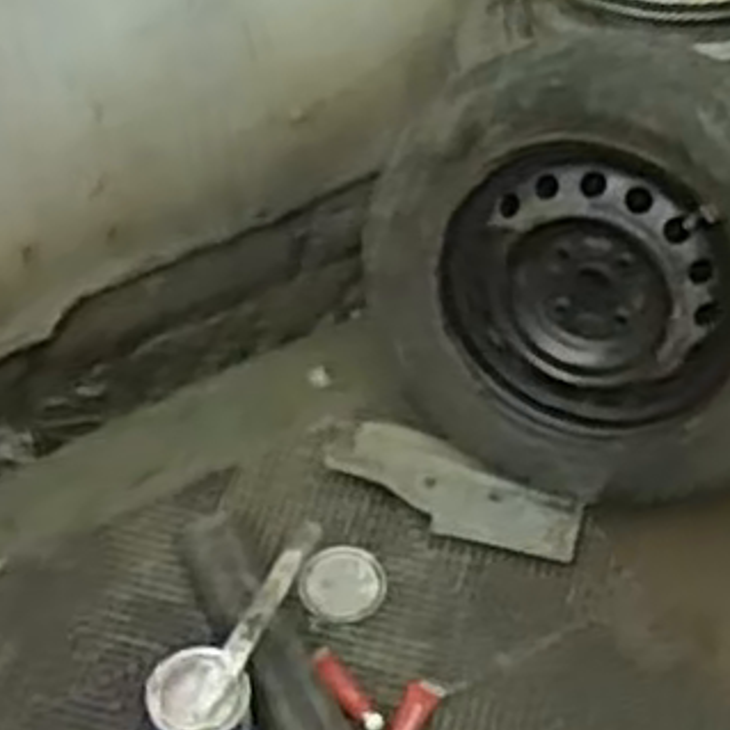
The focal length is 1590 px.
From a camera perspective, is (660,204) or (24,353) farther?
(24,353)

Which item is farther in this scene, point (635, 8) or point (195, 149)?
point (195, 149)

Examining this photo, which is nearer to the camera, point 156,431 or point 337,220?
point 156,431

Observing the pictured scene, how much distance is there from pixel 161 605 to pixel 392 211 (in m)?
0.525

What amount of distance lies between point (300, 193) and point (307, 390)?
0.308 metres

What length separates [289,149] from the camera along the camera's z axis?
2.139m

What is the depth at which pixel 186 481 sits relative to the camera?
6.424 ft

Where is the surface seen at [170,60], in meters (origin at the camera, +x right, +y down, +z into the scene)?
(-0.238, -0.372, 1.939)

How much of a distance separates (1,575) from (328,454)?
1.359ft

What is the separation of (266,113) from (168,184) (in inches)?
6.24

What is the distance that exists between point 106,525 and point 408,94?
0.716m

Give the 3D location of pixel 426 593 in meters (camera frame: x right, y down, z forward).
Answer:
(0.071, 0.263, 1.850)

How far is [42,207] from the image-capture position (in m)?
1.971

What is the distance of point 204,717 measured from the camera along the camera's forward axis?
1.637 metres

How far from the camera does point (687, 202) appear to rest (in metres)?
1.676

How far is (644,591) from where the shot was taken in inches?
72.46

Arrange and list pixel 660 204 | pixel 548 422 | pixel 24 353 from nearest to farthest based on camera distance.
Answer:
pixel 660 204 → pixel 548 422 → pixel 24 353

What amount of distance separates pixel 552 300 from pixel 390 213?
0.702ft

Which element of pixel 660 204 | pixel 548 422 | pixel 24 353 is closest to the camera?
pixel 660 204

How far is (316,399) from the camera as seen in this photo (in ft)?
6.722

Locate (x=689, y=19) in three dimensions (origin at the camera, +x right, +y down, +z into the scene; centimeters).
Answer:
(37.1, -39.5, 179.9)

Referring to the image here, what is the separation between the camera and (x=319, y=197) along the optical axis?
2.228 meters

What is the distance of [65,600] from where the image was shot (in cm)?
184.0
